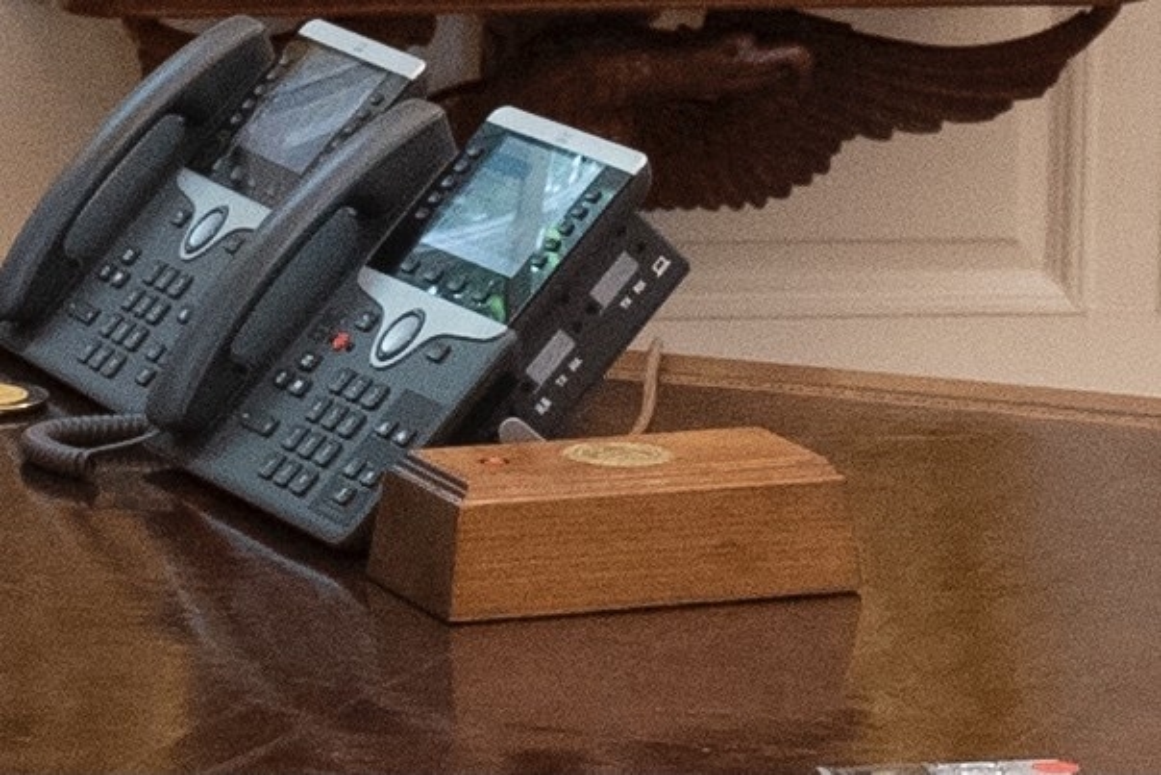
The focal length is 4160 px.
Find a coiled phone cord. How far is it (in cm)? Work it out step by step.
Location: (81, 441)
Edge pixels: (22, 450), (154, 427)
Apparent span = √((154 - 22)² + (450 - 427)²) = 134 px
Actual span ≈ 6.9 cm
Depth = focal length × actual span / apparent span = 4160 × 6.9 / 134 = 214.2 cm
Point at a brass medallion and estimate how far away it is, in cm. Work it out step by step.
Location: (617, 454)
Edge pixels: (562, 452), (671, 456)
Apparent span = √((671 - 562)² + (456 - 452)²) = 109 px
Actual span ≈ 5.1 cm
Depth = focal length × actual span / apparent span = 4160 × 5.1 / 109 = 194.6 cm
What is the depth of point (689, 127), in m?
3.191
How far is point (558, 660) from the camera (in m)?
1.811
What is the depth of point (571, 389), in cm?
203.2
